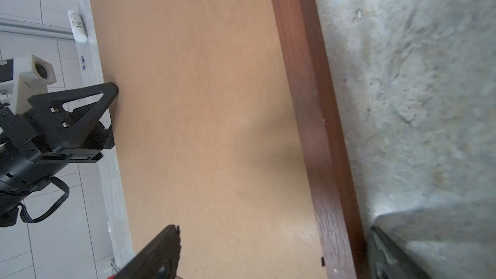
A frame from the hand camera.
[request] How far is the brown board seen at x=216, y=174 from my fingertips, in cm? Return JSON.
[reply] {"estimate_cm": 7.4}
